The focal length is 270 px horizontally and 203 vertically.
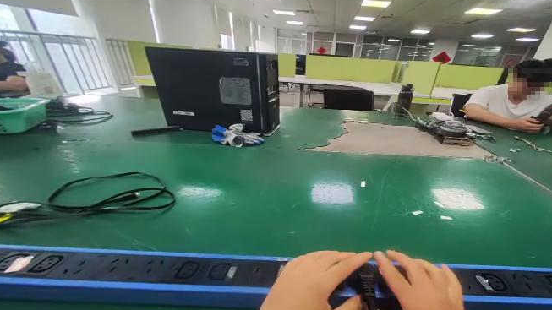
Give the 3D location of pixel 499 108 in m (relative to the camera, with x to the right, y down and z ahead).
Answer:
(1.429, -0.402, 1.466)

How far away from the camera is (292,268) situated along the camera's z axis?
0.965 feet

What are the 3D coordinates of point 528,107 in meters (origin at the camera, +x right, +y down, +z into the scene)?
(1.564, -0.401, 1.391)

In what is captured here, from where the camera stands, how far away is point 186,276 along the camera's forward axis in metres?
0.336

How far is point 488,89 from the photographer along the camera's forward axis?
1.444m

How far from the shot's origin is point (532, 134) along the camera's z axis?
123.6cm

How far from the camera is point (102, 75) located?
216.96 inches

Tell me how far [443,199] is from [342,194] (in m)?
0.235

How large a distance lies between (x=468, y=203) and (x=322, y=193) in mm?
335

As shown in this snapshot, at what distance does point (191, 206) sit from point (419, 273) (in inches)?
17.46

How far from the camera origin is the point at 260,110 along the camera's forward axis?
99.8cm

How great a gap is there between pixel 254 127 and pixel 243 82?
0.214m

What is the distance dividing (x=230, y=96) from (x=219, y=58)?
16.0 centimetres

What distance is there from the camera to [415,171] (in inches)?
27.78

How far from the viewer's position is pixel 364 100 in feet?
6.846

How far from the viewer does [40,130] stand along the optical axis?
46.66 inches

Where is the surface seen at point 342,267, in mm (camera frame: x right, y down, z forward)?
(71, 160, 270)

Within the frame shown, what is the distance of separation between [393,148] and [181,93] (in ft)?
2.692
